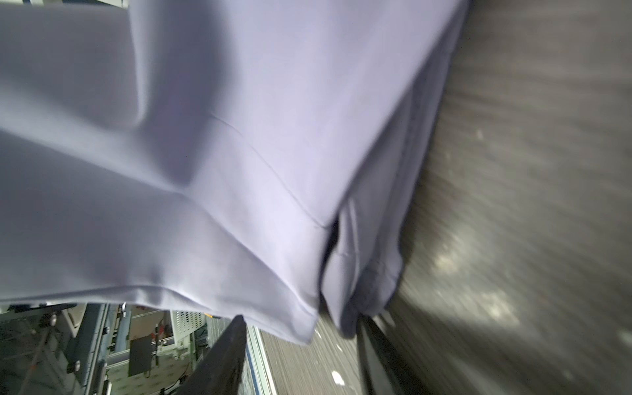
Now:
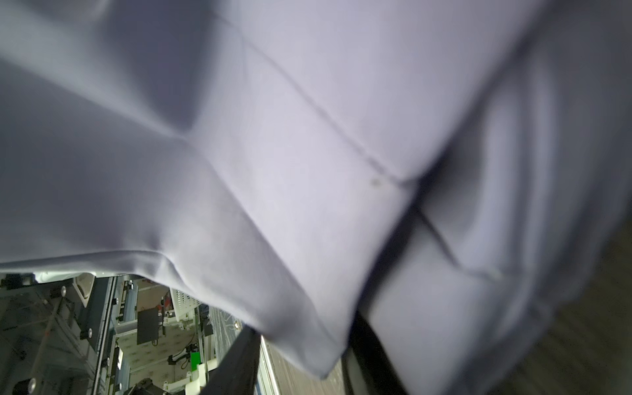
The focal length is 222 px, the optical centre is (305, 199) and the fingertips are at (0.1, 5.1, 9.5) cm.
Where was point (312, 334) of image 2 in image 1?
[297, 314]
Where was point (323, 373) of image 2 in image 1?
[307, 338]
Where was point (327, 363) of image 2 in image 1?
[309, 331]
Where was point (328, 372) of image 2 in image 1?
[310, 337]
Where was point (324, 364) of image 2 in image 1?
[307, 332]
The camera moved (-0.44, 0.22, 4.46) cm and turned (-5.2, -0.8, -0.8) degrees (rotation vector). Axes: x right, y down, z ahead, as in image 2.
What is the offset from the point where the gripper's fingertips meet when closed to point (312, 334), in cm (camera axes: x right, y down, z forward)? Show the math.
Same point in image 1: (297, 314)
Lens distortion: small
Corrected for the turn = (297, 314) rotated by (5.2, 0.8, 0.8) degrees = (299, 289)
Disparity in y = 289 - 334 = -45 px
Pixels from centre = 289 - 199 = 90 px
Depth = (focal length * move down - pixels from centre * move ahead) / disparity = (222 * 0.22 - 90 * 4.46) / (-45) = (48.84 - 401.4) / (-45) = -352.56 / (-45) = 7.8 cm
Right of the camera ≈ 0.3 cm
Down from the camera ≈ 4.4 cm
Offset = (right, down, depth) - fingertips = (0.3, 4.4, 7.8) - (0.1, 5.1, 9.5) = (0.2, -0.7, -1.7) cm
Is that point where the fingertips would close? maybe
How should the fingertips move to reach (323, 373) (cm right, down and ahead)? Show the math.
Same point in image 1: (307, 338)
Lens distortion: small
Corrected for the turn = (307, 338) rotated by (5.2, 0.8, 0.8) degrees = (308, 311)
Disparity in y = 311 - 373 = -62 px
Pixels from centre = 311 - 199 = 112 px
Depth = (focal length * move down - pixels from centre * move ahead) / disparity = (222 * 0.22 - 112 * 4.46) / (-62) = (48.84 - 499.52) / (-62) = -450.68 / (-62) = 7.3 cm
Right of the camera ≈ 0.6 cm
Down from the camera ≈ 5.3 cm
Offset = (right, down, depth) - fingertips = (0.6, 5.3, 7.3) - (0.1, 5.1, 9.5) = (0.5, 0.2, -2.2) cm
Is that point where the fingertips would close? yes
